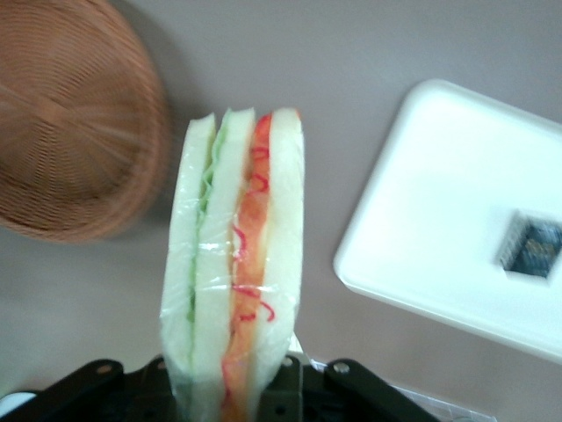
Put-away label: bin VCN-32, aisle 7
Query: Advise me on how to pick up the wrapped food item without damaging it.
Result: Grip it gently around the sides with light, even pressure so the soft bread isn't squashed and the wrap doesn't tear.
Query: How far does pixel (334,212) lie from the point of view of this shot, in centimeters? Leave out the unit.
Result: 42.1
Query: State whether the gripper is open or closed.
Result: The black gripper's jaws are spread open, one on each side of the frame's bottom edge.
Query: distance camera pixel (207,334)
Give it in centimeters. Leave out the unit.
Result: 11.5
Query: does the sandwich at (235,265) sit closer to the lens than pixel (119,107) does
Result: Yes.
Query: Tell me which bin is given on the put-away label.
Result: VCN-32
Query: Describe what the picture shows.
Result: A sandwich in clear wrap stands in front of a black gripper on a grey surface, with a round woven brown basket on the left and a white tray holding a small dark item on the right.
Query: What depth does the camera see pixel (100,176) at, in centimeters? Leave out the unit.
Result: 41.4
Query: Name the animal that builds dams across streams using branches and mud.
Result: The beaver builds dams across streams using branches and mud.
